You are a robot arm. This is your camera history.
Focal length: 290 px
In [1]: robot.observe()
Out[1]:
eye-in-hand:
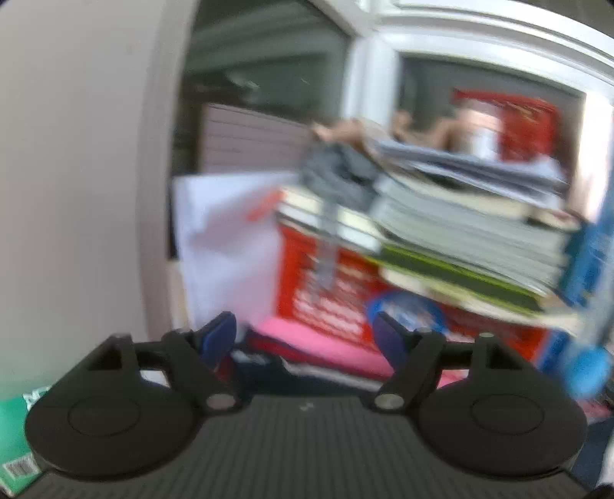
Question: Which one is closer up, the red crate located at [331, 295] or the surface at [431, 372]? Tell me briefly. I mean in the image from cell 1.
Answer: Closer: the surface at [431, 372]

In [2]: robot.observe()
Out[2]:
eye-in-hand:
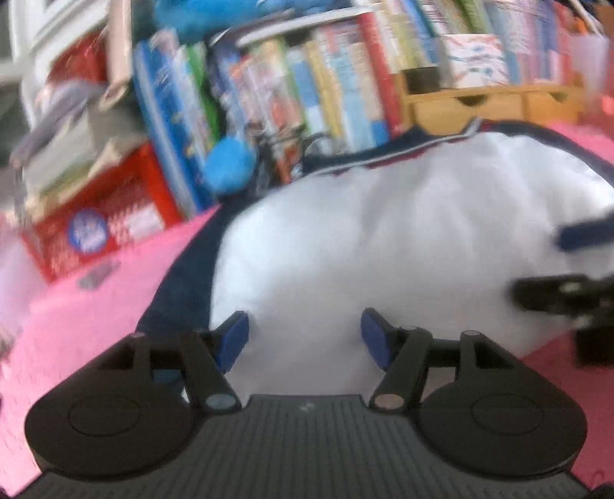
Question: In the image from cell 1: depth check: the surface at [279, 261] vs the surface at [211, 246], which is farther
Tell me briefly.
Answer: My answer is the surface at [279, 261].

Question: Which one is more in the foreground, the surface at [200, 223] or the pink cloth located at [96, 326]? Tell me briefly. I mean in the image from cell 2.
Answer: The pink cloth located at [96, 326] is nearer.

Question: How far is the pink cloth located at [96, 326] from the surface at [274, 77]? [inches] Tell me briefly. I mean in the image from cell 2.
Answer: I'd say 15.7 inches.

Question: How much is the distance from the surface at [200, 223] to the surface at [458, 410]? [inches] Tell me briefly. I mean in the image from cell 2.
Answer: I'd say 15.1 inches.

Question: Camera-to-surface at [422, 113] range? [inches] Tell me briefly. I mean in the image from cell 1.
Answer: Close to 19.5 inches.

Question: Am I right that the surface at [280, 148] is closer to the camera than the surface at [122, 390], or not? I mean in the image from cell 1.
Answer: no

